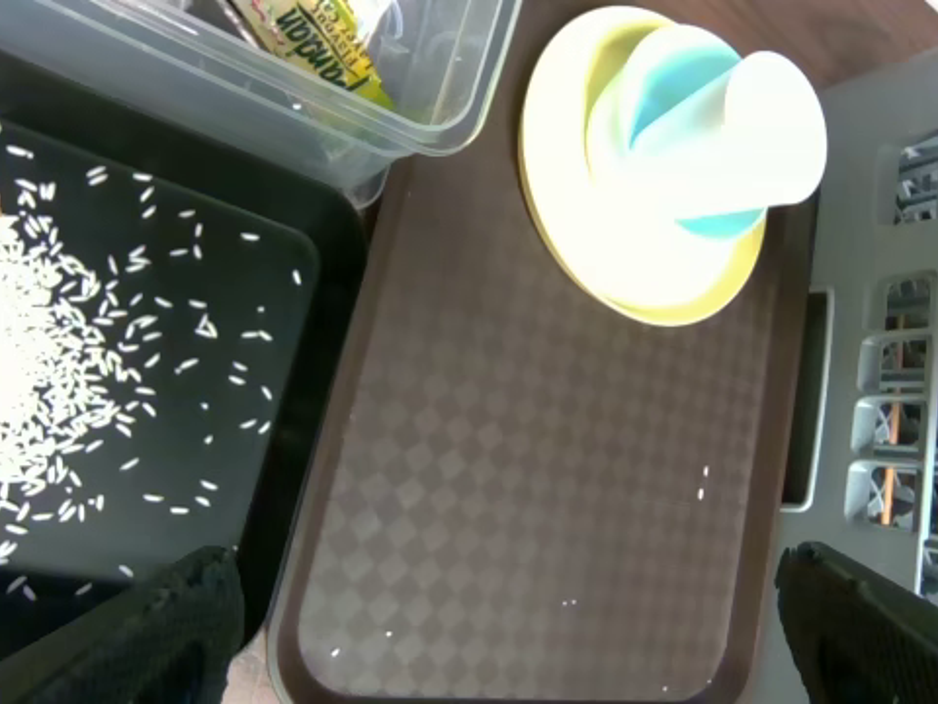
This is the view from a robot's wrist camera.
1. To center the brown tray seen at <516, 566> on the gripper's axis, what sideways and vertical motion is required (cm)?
Right by 0.5 centimetres, down by 17.2 centimetres
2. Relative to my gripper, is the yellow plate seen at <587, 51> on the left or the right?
Right
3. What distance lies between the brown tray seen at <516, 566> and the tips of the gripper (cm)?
24.6 centimetres
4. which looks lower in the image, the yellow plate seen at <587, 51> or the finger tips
The finger tips
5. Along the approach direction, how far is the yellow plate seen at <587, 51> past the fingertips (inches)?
12.8 inches
